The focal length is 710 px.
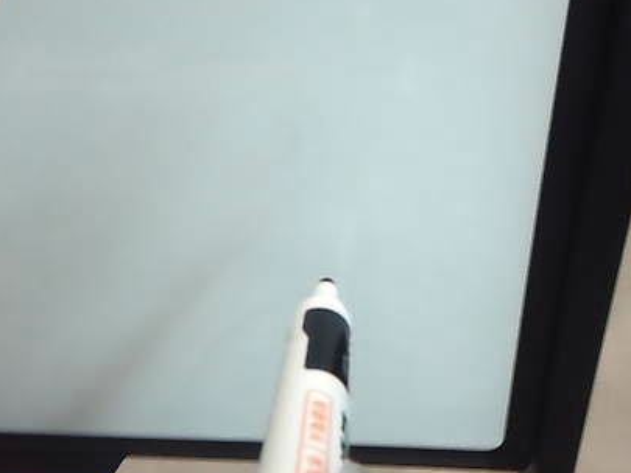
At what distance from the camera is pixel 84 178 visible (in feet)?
1.07

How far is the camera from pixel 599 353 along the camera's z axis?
1.092 feet

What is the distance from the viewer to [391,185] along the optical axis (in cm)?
31.2

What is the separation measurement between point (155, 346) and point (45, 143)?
0.384 feet

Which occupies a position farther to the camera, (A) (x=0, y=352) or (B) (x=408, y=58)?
(A) (x=0, y=352)

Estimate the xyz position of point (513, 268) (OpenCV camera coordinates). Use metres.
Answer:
(0.092, 0.015, 0.327)

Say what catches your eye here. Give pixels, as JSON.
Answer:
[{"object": "pen", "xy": [309, 458]}]

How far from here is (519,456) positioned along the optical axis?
0.38m

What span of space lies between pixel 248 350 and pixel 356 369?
0.186ft

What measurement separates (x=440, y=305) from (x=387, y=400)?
0.07 m

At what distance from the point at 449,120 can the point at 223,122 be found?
3.77 inches

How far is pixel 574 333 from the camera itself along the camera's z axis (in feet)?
1.07

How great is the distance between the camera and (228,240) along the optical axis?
0.34m

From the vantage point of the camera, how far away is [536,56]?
276 mm

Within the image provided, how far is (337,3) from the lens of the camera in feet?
0.90

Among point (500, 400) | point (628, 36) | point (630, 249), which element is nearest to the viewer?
point (628, 36)

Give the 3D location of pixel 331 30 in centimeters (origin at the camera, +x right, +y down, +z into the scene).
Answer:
(0.6, -8.2, 28.1)

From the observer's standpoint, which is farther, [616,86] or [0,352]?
[0,352]
